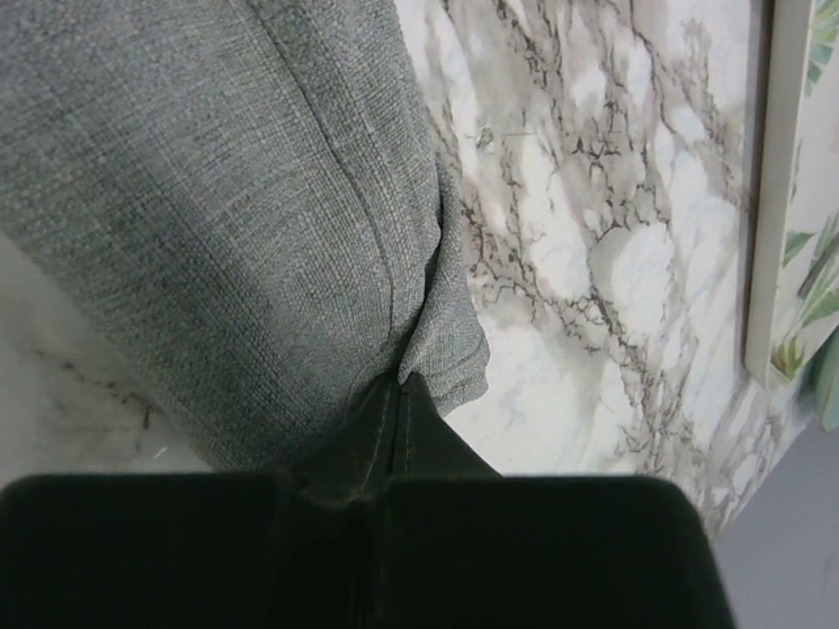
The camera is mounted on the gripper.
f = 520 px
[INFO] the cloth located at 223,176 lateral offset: left by 3 centimeters
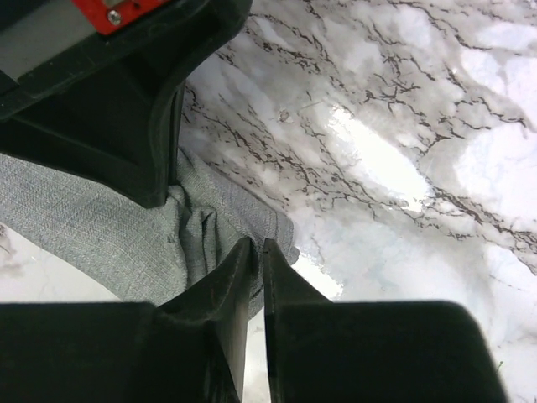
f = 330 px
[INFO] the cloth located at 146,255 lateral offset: left by 5 centimeters
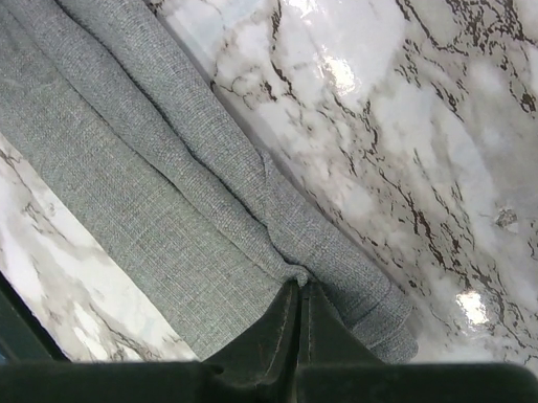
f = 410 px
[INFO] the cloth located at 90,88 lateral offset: left by 8 centimeters
